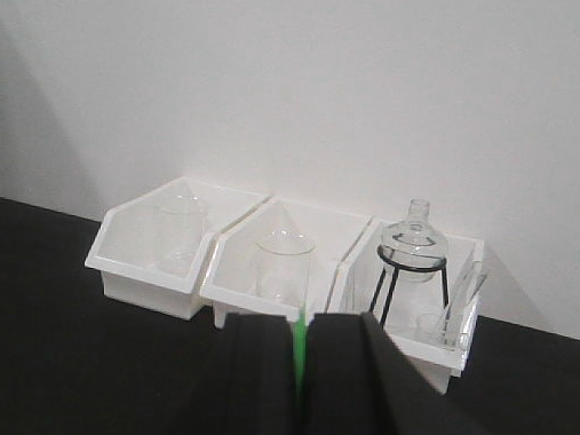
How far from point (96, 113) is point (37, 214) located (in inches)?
8.46

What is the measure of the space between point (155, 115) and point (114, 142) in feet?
0.310

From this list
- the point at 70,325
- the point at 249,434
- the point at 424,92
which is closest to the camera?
the point at 249,434

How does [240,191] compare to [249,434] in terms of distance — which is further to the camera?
[240,191]

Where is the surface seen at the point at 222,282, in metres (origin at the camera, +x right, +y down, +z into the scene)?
(-0.082, 0.079, 0.690)

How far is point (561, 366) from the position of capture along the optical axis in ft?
2.305

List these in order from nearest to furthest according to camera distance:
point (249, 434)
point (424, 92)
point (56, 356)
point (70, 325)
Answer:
point (249, 434)
point (56, 356)
point (70, 325)
point (424, 92)

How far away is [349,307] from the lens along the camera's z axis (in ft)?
2.221

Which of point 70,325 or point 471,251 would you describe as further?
point 471,251

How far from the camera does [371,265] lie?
0.717 m

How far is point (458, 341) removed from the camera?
598 mm

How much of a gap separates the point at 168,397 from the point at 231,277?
16.5 cm

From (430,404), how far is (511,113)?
27.47 inches

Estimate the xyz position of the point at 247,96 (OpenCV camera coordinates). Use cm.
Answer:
(-6.2, -17.7, 82.8)

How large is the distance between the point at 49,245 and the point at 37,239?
0.033 meters

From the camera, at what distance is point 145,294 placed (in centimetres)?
72.8

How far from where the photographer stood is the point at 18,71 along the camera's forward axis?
0.954 meters

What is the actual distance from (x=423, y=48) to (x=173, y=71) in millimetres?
373

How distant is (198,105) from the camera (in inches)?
33.86

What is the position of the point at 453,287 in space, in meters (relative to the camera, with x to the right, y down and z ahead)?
(0.200, 0.086, 0.694)

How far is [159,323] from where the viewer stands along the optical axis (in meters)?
0.711

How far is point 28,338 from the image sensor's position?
66.1 cm
